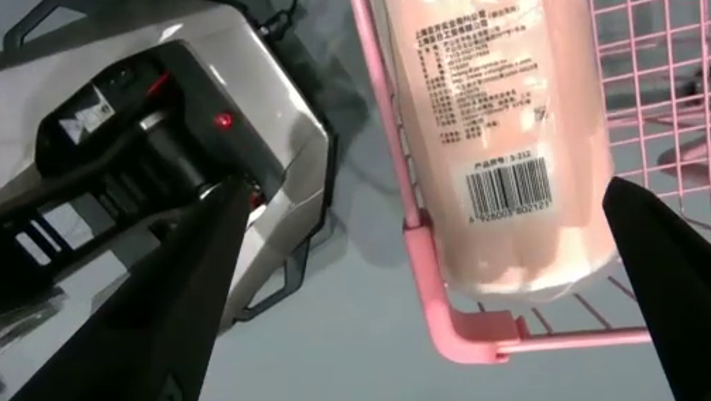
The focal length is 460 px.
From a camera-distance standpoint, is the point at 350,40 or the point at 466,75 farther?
the point at 350,40

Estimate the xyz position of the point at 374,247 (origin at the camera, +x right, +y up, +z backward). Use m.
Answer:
(0.038, -0.095, -0.910)

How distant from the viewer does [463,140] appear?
0.174 meters

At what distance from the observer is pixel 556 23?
16.0cm

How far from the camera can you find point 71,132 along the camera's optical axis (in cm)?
77.5

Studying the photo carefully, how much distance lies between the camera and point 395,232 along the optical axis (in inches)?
35.55

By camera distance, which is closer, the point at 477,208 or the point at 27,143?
the point at 477,208

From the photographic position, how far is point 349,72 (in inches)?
32.01

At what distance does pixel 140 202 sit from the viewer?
2.464 feet

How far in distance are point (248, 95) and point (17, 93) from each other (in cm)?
36.1

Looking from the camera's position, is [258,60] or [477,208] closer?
[477,208]

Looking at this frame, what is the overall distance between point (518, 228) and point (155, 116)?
69.7 centimetres

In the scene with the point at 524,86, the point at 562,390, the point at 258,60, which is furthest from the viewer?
the point at 562,390

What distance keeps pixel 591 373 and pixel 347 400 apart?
1.800ft

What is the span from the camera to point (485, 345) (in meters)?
0.225

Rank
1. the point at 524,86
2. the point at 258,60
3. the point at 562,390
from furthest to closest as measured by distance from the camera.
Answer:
the point at 562,390 → the point at 258,60 → the point at 524,86

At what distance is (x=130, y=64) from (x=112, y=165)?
15.5 cm

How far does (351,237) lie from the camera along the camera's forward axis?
35.74 inches

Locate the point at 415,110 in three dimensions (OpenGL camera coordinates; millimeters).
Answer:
(24, 35, -183)

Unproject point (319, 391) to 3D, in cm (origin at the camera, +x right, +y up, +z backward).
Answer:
(-8.3, -44.3, -106.1)

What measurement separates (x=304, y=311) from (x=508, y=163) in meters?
0.867

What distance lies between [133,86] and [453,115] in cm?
68.6

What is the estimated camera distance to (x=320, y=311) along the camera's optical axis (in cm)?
97.9
